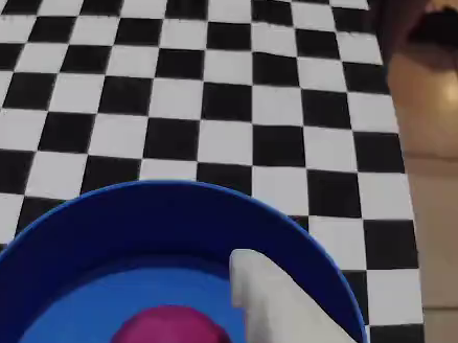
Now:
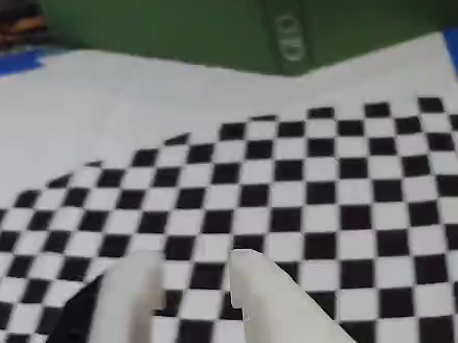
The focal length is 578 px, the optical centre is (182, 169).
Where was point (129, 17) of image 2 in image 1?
out of view
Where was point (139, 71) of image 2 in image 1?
out of view
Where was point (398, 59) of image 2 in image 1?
out of view
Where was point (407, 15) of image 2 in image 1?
out of view
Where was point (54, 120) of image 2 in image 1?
out of view
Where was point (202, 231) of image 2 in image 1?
out of view
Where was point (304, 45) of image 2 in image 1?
out of view
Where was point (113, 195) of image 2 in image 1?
out of view
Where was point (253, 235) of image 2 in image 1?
out of view
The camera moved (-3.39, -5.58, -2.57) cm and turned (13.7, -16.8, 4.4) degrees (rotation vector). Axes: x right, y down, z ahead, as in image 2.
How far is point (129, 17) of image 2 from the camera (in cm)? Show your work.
Same point in image 1: out of view, so can't triangulate
Depth ≈ 47.7 cm
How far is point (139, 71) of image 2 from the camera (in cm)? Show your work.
Same point in image 1: out of view, so can't triangulate
Depth ≈ 48.6 cm
